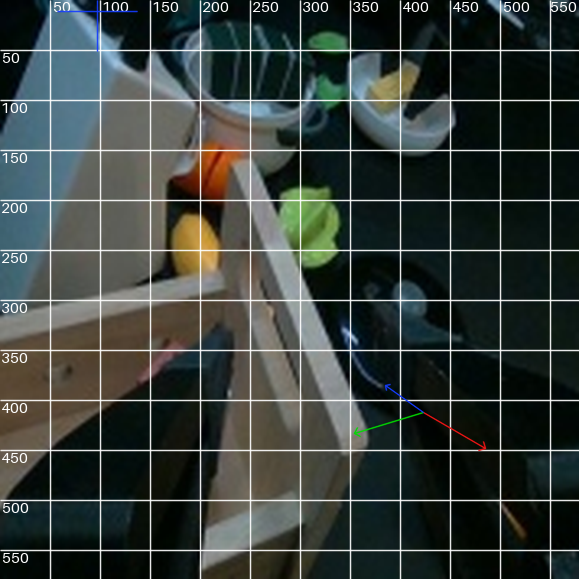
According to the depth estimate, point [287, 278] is 8.8 inches from the camera.
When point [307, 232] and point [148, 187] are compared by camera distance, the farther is point [307, 232].
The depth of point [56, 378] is 11.0 inches.
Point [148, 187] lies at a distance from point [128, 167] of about 0.8 inches.
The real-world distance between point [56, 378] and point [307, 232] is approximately 7.4 inches.
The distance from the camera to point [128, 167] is 11.9 inches.
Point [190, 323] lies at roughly 11.4 inches from the camera.
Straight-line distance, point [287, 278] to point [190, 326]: 3.6 inches.
